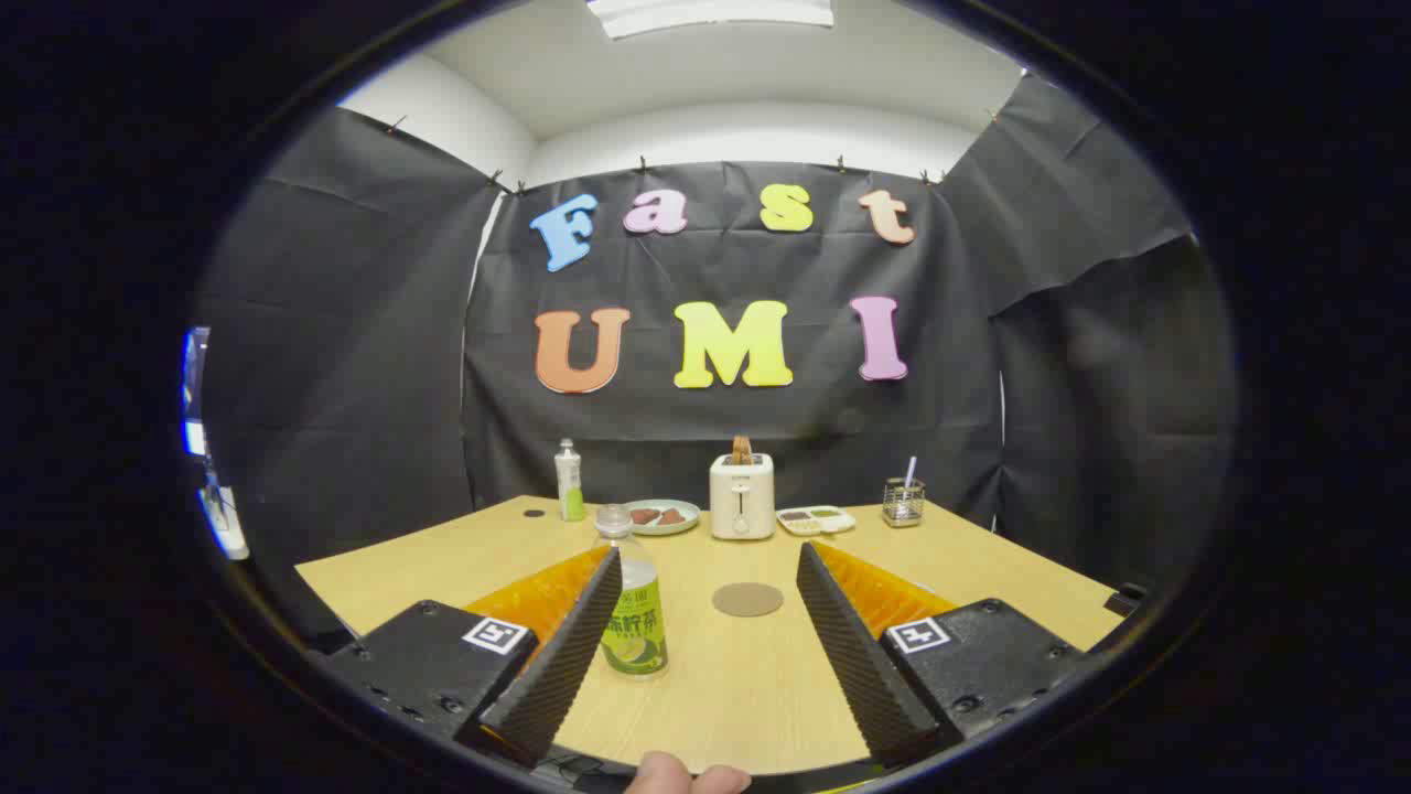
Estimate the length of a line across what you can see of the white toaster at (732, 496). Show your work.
True size ≈ 11.7 cm
Endpoints: (710, 498), (772, 495)
Size in pixels = √((772 − 710)² + (498 − 495)²) = 62 px
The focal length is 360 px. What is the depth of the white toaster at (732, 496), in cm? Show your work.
Depth = focal length × true size / size in pixels = 360 × 11.7 / 62 = 67.9 cm
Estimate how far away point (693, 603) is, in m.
0.38
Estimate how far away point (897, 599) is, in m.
0.09
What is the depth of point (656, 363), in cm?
99.0
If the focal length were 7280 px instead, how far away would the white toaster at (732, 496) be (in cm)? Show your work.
Depth = focal length × true size / size in pixels = 7280 × 11.7 / 62 = 1373.8 cm
